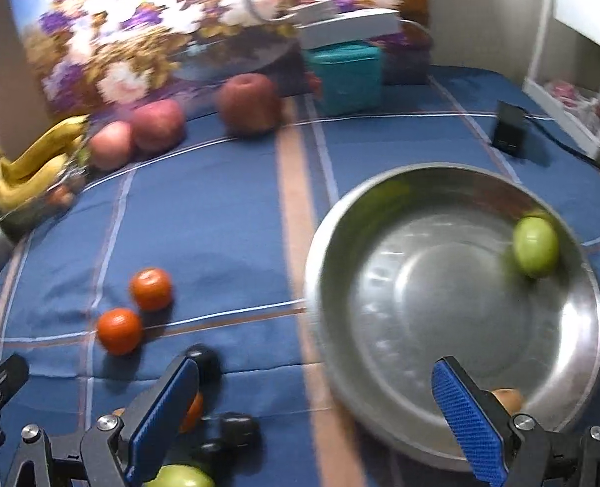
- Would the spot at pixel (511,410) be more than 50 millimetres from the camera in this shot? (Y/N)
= Y
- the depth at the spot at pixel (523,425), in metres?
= 0.055
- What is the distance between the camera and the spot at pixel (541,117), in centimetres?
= 33.7
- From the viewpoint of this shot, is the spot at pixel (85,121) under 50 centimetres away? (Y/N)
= Y
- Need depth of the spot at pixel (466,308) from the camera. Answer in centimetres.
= 19.8
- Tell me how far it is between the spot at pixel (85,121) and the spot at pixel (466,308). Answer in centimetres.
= 49.1
